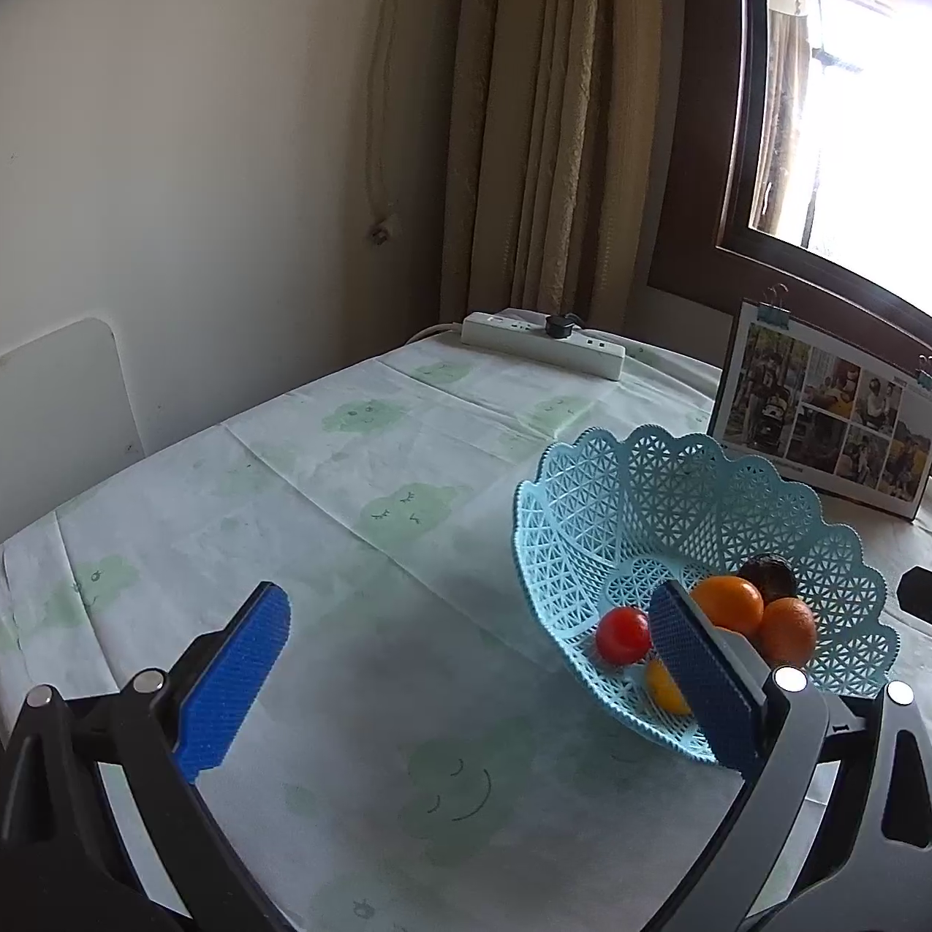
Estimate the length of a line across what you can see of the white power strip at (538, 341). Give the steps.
Physical span ≈ 18.4 cm
Edges: (463, 322), (622, 362)
Span in pixels = √((622 − 463)² + (362 − 322)²) = 164 px
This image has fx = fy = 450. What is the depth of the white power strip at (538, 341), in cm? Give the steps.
Depth = focal length × physical span / span in pixels = 450 × 18.4 / 164 = 50.5 cm
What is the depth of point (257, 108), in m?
0.424
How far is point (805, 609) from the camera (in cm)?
16.4
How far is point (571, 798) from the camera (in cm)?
13.4
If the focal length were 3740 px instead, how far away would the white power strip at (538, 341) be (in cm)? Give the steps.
Depth = focal length × physical span / span in pixels = 3740 × 18.4 / 164 = 419.6 cm
